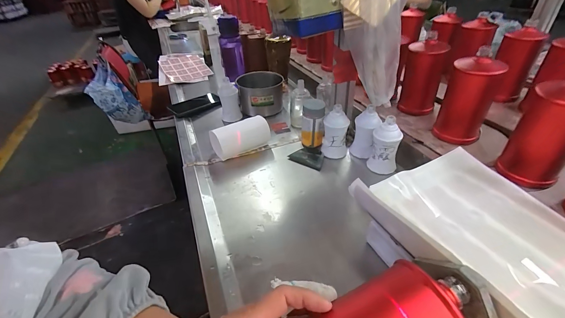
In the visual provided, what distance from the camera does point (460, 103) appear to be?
56.5cm

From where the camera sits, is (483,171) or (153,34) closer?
(483,171)

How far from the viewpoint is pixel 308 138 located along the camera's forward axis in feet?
2.100

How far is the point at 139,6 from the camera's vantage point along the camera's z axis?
1.961 m

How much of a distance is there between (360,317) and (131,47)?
2609mm

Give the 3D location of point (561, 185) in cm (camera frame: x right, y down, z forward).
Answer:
(52.7, 5.0, 50.0)

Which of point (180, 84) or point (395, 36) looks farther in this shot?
point (180, 84)

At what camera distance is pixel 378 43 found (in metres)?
0.454

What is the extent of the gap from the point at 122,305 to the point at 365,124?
1.642 ft

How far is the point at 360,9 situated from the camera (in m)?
0.450

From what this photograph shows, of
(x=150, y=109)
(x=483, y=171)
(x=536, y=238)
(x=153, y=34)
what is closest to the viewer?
(x=536, y=238)

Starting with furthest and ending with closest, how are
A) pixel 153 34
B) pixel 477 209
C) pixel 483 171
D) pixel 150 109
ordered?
pixel 153 34, pixel 150 109, pixel 483 171, pixel 477 209

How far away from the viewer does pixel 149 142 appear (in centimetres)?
183.2

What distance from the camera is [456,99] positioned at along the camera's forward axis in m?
0.567

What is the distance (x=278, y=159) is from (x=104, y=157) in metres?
1.809

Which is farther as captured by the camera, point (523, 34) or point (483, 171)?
point (523, 34)

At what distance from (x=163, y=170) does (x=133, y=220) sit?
0.488 m

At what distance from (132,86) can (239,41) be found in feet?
2.880

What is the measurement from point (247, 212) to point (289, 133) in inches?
11.45

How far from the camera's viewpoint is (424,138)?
1.976ft

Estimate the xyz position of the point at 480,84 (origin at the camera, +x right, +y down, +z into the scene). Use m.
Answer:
(0.397, -0.149, 0.532)

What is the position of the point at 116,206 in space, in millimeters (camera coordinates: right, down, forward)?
(-870, 249, 1391)

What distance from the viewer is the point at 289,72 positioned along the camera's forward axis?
1.033 meters
